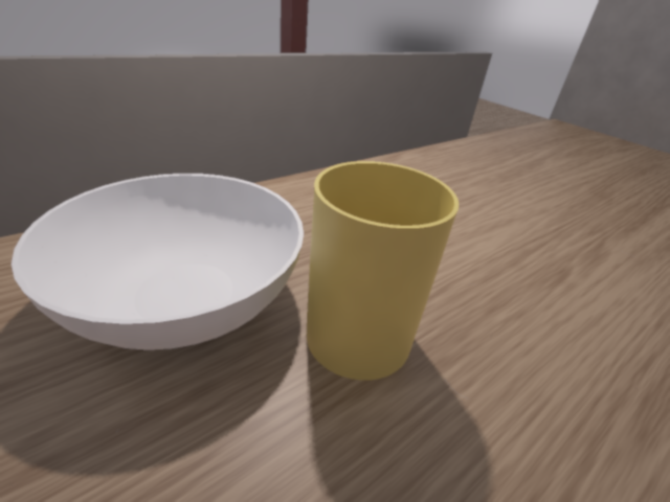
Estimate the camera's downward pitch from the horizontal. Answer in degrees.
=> 35°.
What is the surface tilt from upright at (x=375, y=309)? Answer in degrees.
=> 1°.
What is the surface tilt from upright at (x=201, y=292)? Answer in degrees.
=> 90°.
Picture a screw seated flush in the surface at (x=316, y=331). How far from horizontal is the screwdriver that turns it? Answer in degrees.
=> 1°.
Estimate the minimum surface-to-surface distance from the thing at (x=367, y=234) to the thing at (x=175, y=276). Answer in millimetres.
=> 10 mm.
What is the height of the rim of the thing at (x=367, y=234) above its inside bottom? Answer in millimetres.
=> 123 mm.
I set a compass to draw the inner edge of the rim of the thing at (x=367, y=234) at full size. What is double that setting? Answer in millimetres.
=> 80 mm.
